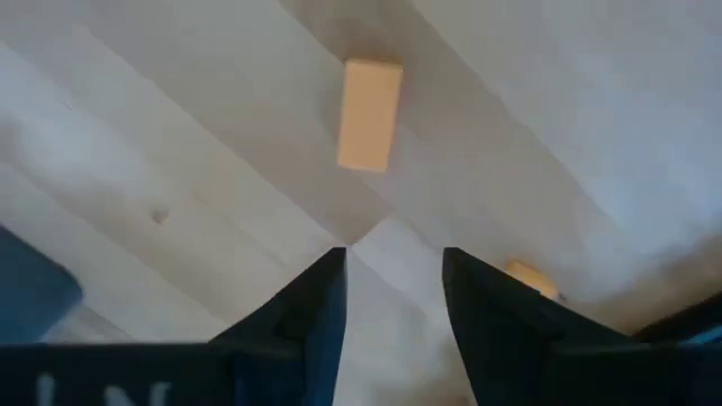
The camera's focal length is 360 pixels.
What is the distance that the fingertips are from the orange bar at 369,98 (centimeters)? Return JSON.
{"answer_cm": 11.8}
